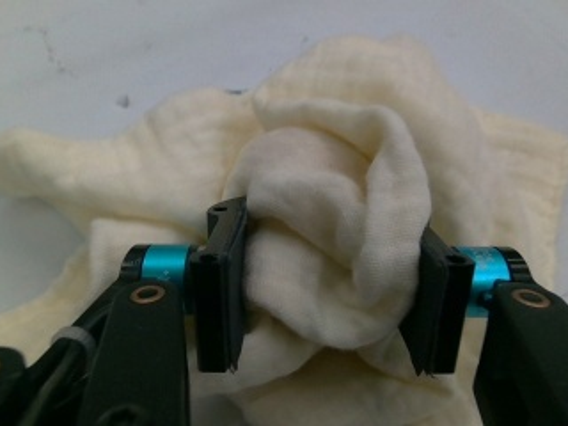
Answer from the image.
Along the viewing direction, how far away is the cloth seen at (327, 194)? 0.085 m
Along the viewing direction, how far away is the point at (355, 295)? 0.083 m
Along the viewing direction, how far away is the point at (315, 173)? 0.088 m
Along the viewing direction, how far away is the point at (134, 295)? 0.067 m
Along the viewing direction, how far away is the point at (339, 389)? 0.086 m
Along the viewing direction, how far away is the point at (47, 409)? 0.053 m
